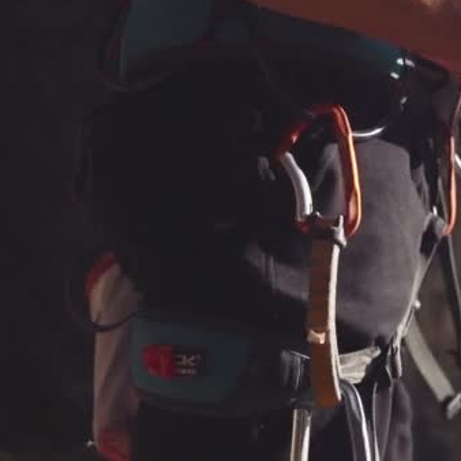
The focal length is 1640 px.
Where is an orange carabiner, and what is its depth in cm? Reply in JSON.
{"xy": [344, 161], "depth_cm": 119.1}
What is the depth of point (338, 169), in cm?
122.5
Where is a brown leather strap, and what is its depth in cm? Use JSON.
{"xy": [323, 321], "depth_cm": 119.4}
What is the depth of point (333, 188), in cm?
122.1
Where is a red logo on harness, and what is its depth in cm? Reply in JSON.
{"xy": [172, 362], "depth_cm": 123.0}
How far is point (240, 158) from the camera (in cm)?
121.8
